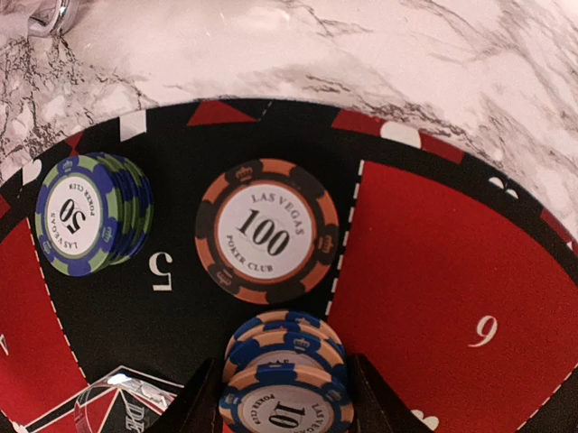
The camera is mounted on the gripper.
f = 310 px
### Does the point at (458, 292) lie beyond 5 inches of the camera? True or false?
False

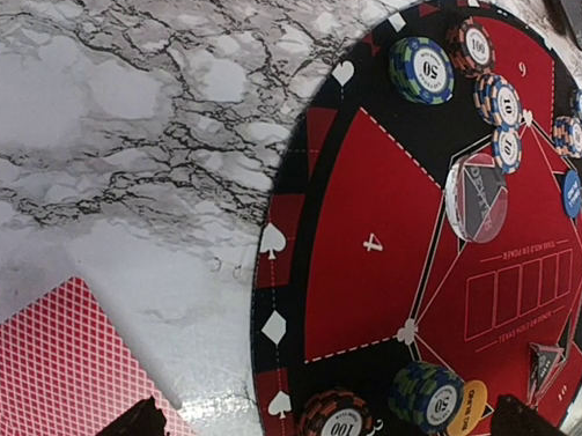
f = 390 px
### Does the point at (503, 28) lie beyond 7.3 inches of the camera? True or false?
True

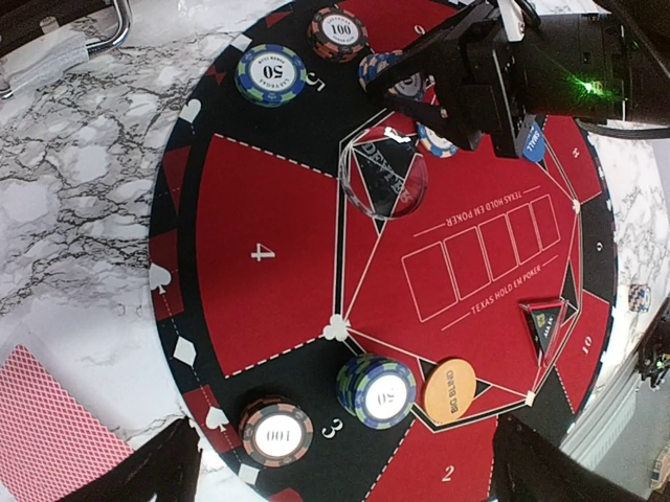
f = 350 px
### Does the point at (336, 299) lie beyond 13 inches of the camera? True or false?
False

